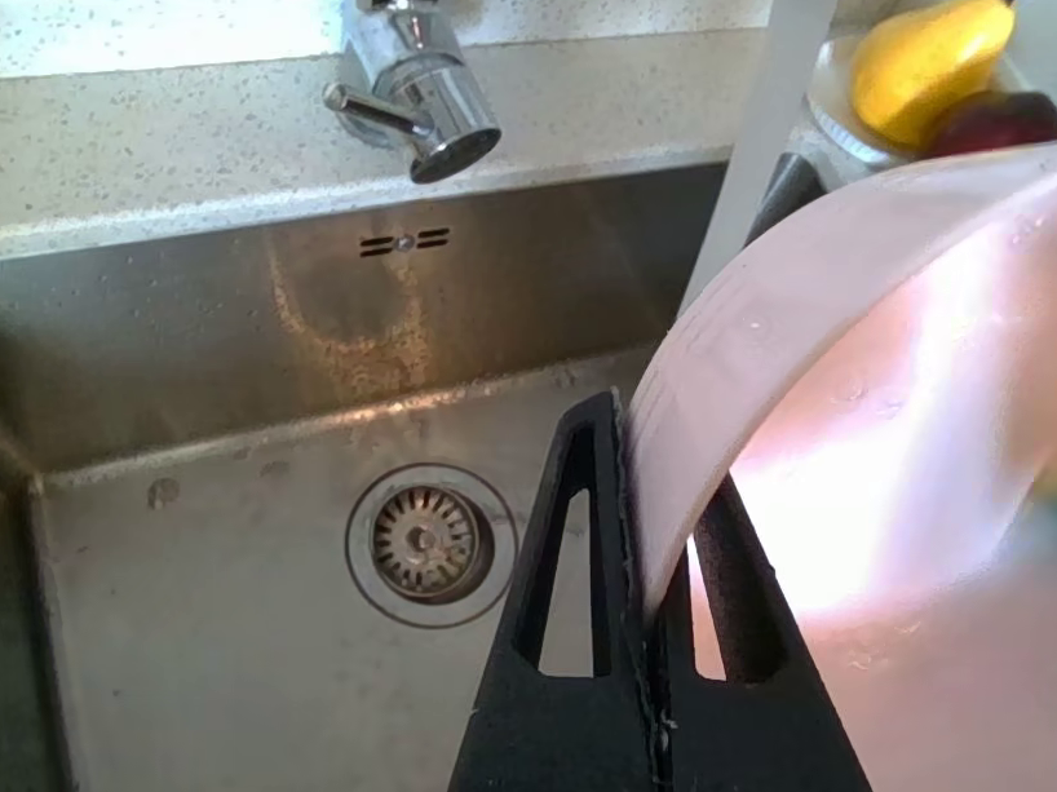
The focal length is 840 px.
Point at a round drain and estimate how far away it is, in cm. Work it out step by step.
Location: (430, 526)
Edge pixels: (430, 465), (430, 627)
Span in pixels = 627 - 465 = 162 px
True span: about 11.7 cm
Distance = focal length * true span / span in pixels = 840 * 11.7 / 162 = 60.7 cm
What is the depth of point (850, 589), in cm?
18.2
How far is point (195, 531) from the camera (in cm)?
56.3
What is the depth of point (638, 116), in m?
0.50
